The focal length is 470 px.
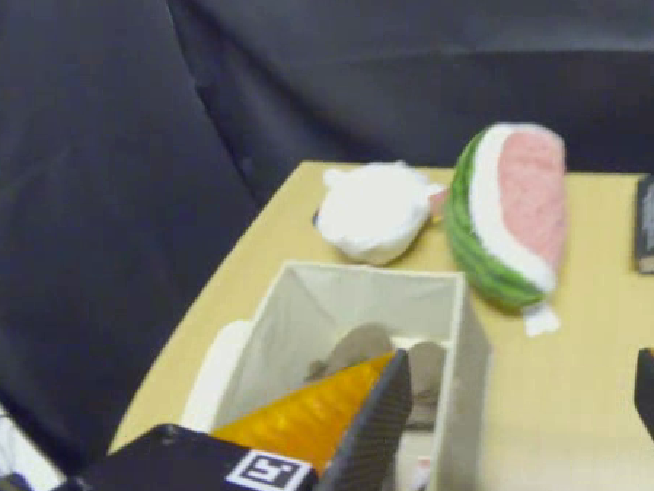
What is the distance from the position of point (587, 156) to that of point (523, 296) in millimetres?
432

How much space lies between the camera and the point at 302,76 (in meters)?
0.904

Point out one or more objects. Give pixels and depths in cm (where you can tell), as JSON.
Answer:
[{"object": "watermelon-slice plush", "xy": [511, 213], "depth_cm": 48.8}, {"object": "white plush toy", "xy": [377, 209], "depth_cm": 63.9}, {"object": "open beige storage box", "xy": [461, 379]}]

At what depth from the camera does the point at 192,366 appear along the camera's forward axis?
2.102ft

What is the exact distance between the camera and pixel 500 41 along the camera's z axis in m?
0.655

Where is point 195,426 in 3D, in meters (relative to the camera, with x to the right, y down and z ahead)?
(-0.184, 0.247, 0.508)

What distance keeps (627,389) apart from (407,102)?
67.3 centimetres

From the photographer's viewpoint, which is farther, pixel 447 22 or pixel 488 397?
pixel 447 22

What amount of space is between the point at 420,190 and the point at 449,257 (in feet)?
0.392

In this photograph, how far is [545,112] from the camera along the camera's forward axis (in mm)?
705

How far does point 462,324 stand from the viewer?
1.224 ft

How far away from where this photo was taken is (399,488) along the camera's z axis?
16.08 inches

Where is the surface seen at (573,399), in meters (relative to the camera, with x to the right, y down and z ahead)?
(0.231, 0.197, 0.419)

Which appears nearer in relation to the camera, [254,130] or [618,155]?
[618,155]

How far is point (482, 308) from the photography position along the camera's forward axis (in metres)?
0.558

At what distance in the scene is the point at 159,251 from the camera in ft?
3.657

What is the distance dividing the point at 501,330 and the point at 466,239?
5.28 inches

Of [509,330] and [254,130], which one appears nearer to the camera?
[509,330]
